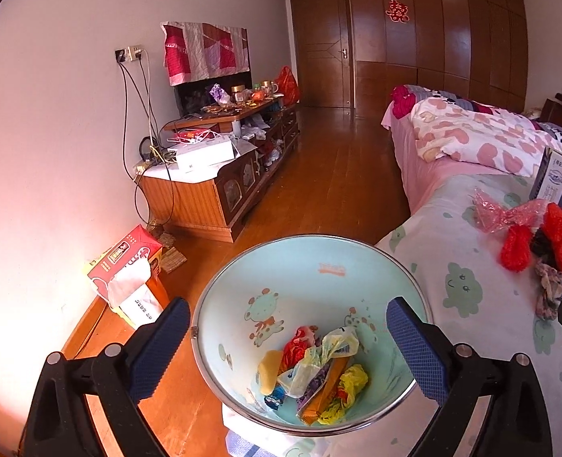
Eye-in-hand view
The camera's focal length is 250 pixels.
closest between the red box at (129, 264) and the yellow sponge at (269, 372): the yellow sponge
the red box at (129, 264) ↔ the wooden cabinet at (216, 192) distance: 18.8 inches
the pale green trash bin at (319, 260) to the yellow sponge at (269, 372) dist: 7.4 inches
